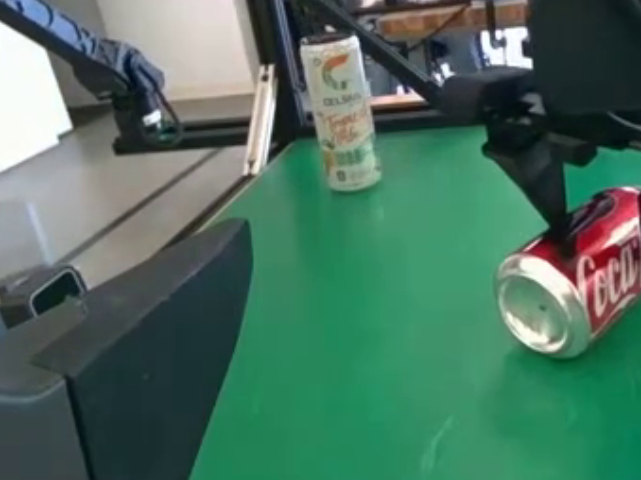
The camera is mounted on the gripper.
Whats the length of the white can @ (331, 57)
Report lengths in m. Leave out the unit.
0.158

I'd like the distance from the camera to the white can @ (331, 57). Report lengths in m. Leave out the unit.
0.597

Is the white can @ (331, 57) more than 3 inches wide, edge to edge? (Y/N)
N

